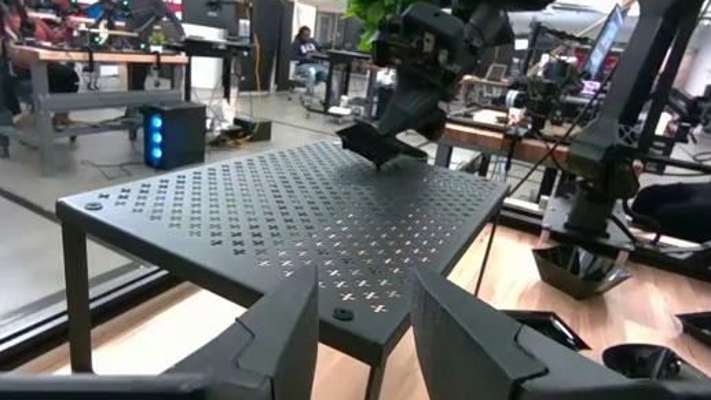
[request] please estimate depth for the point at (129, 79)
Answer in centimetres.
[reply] 326.9 centimetres.
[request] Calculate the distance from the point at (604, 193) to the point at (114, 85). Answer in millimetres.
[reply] 3601 millimetres.
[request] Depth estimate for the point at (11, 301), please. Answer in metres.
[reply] 1.635 metres.
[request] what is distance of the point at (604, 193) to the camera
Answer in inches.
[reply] 24.6 inches.
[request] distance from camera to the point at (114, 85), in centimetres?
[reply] 334.4 centimetres.
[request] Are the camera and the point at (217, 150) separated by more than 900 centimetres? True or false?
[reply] False.
